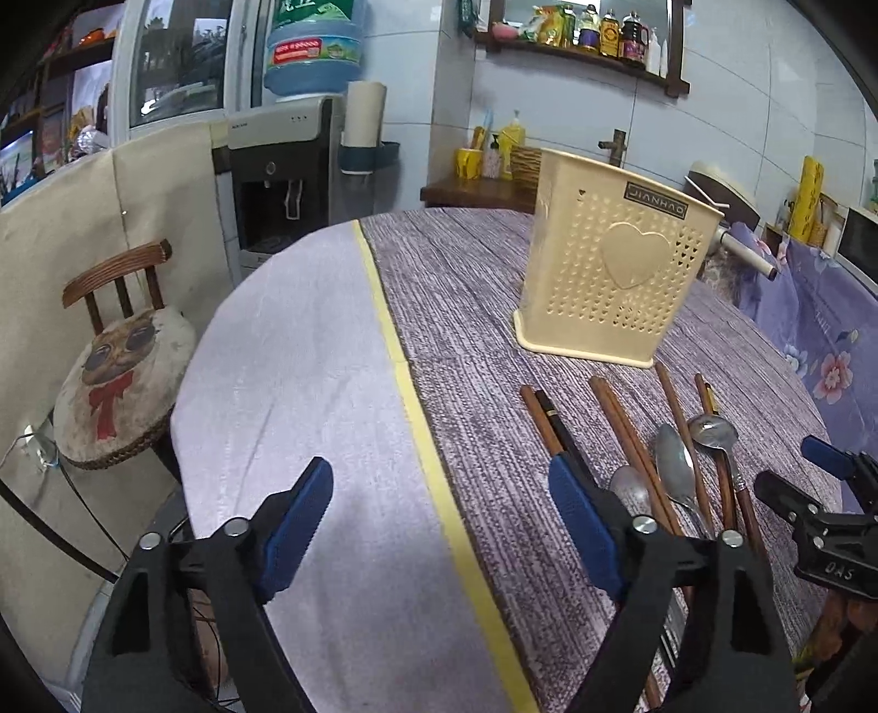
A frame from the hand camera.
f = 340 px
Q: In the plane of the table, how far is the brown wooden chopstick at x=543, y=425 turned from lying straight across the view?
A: 78 degrees
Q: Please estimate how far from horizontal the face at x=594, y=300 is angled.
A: 86 degrees
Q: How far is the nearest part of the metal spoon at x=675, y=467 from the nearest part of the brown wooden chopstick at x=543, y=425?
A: 7 cm
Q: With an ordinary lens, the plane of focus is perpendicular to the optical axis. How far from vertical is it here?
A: 39 degrees
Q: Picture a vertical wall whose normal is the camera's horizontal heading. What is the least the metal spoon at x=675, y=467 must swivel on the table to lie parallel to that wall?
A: 76 degrees
